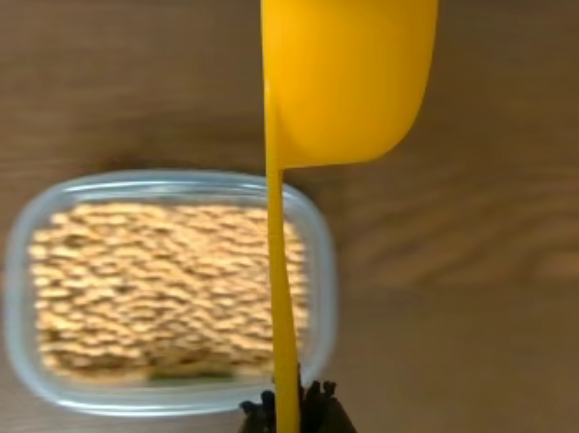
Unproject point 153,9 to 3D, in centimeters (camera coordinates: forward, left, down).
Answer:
(37.2, 8.9, -13.4)

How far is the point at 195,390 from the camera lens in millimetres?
277

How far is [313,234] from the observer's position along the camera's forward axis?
290mm

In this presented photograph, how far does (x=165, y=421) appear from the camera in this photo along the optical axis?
1.111 ft

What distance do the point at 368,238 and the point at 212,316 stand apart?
0.116m

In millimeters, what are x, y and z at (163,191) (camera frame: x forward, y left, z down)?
(288, 64, -13)

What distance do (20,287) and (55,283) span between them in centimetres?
1.8

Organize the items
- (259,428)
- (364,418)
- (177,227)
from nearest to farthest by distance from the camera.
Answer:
(259,428)
(177,227)
(364,418)

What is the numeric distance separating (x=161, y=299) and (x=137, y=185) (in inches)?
2.67

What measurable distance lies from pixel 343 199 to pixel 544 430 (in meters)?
0.200

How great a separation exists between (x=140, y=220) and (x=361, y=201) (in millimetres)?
144

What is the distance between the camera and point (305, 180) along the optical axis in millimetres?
368

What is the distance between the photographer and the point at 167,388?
27.9 cm

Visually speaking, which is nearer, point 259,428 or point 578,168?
point 259,428

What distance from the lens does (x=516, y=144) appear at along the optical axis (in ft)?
1.279

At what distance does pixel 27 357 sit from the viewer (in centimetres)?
26.6

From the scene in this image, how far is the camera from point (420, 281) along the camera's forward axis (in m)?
0.369

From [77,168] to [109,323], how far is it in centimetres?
10.9

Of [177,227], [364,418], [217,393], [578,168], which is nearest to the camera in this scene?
[217,393]

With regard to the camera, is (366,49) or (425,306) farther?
(425,306)

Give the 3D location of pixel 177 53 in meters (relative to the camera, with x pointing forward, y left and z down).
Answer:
(0.370, 0.072, -0.105)

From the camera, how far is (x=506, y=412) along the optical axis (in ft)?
1.193

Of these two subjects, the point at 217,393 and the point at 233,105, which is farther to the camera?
the point at 233,105
